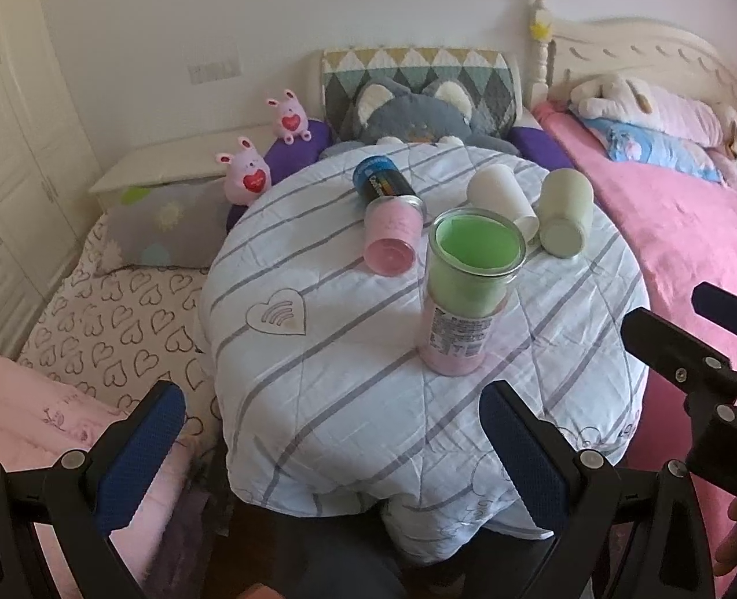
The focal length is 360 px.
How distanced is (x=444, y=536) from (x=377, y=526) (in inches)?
5.94

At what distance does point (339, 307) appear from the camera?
1.187 feet

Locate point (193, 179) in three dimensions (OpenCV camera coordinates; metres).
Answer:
(-0.649, -0.448, 1.164)

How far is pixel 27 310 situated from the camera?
1.14m

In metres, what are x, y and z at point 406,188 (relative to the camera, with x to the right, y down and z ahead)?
(0.046, -0.129, 0.404)

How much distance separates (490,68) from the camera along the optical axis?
3.228 feet

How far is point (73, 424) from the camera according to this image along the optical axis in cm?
50.2

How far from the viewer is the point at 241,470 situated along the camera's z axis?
0.34 m

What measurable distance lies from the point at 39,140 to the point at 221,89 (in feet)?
3.37

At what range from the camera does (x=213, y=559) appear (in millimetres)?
714

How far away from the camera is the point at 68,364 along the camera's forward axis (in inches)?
31.96

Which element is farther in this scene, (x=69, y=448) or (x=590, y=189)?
(x=69, y=448)

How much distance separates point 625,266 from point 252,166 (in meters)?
0.72

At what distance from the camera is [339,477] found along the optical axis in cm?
28.5

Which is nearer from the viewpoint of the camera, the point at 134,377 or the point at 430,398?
the point at 430,398

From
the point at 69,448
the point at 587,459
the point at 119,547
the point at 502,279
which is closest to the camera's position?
the point at 587,459

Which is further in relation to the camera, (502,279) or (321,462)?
(321,462)

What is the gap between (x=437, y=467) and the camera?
0.26m

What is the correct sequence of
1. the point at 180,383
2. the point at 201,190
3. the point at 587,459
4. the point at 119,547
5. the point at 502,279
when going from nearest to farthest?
the point at 587,459
the point at 502,279
the point at 119,547
the point at 180,383
the point at 201,190

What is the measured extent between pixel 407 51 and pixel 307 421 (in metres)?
1.23

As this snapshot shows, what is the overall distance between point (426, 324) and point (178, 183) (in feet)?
4.08

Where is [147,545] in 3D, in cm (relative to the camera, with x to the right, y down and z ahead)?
(-35.4, 42.8, 40.9)

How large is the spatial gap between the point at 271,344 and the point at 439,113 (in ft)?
3.04
